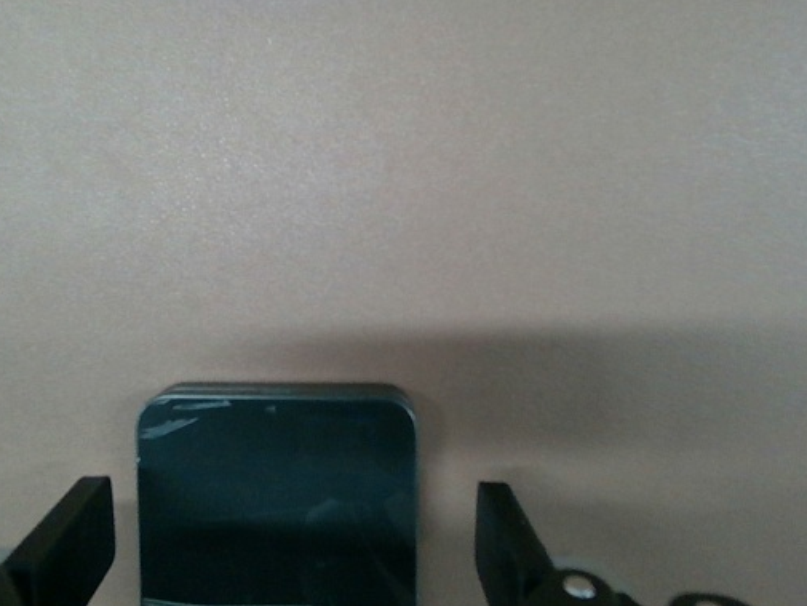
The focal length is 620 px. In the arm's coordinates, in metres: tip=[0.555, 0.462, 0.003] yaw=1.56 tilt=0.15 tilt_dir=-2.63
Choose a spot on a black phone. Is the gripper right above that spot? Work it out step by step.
Black phone: at (277, 526)
Spot straight below the gripper: (300, 496)
Error right in the picture ≈ -0.005 m
Error up in the picture ≈ -0.005 m
Picture right, in the arm's axes = (cos(yaw), sin(yaw)) = (cos(1.56), sin(1.56)) = (0.011, 1.000)
Picture up, in the arm's axes = (-sin(yaw), cos(yaw)) = (-1.000, 0.011)
Move = error right * picture right + error up * picture up = -0.005 * (0.011, 1.000) + (-0.005) * (-1.000, 0.011) = (0.005, -0.005) m
Goal = tip + move = (0.555, 0.462) + (0.005, -0.005) = (0.560, 0.457) m
Length of the move = sqrt(0.005^2 + (-0.005)^2) = 0.007 m
Lined up (within 0.02 m)? 0.007 < 0.02, so yes
